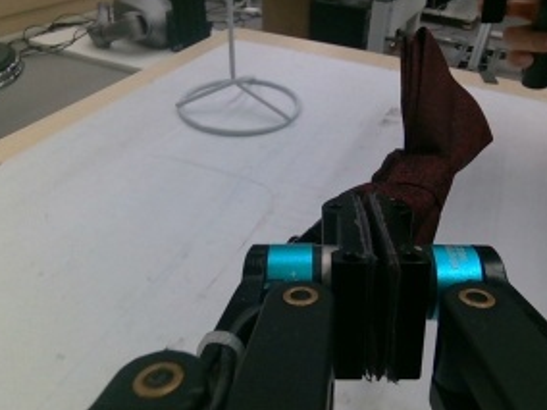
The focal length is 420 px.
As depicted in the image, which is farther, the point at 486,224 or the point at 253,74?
the point at 253,74

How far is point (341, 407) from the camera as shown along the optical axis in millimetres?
215

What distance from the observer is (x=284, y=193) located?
359mm

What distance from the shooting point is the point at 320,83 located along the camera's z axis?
0.537 metres

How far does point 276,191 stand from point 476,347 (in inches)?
12.08

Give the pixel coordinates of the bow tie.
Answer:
[440, 143]

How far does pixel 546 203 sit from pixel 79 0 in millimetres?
3147

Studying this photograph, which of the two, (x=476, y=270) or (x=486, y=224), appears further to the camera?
(x=486, y=224)

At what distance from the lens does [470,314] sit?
6.3cm

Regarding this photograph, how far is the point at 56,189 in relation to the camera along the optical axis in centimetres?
36.5

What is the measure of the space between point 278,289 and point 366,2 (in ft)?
7.788

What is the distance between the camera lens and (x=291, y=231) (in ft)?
1.054

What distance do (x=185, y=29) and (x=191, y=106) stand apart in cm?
202.4

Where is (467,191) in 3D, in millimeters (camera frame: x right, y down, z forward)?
(174, -12, 359)

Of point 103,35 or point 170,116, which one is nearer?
point 170,116

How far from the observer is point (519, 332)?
2.29 inches

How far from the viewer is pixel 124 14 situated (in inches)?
87.11

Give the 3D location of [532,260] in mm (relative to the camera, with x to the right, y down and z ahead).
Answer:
(195, 42, 294)
